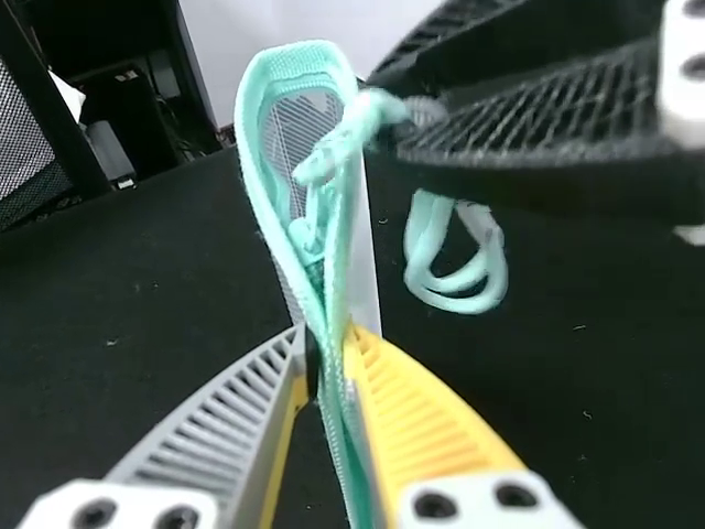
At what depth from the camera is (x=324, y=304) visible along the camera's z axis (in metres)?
0.13

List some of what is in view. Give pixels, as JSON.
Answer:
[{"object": "pouch", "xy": [289, 155]}]

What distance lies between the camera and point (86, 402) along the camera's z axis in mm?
367

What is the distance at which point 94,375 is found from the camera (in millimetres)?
385

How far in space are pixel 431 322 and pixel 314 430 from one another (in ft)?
0.35

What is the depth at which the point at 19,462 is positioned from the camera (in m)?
0.34

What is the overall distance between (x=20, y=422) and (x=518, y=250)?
39.1cm

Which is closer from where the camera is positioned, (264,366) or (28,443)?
(264,366)

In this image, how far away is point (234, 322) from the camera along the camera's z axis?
0.39 meters

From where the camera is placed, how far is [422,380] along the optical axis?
0.10 m

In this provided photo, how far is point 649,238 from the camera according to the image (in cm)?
35.3

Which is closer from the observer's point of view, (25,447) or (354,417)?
(354,417)

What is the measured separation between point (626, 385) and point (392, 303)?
154 mm

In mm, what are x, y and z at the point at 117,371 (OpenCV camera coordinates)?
(-178, 87, 381)

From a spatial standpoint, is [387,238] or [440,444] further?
[387,238]

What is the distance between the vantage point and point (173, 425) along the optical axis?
0.09m

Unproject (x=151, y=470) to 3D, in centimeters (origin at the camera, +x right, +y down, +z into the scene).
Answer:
(-3.3, 3.5, 8.2)

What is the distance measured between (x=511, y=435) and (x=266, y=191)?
214 millimetres
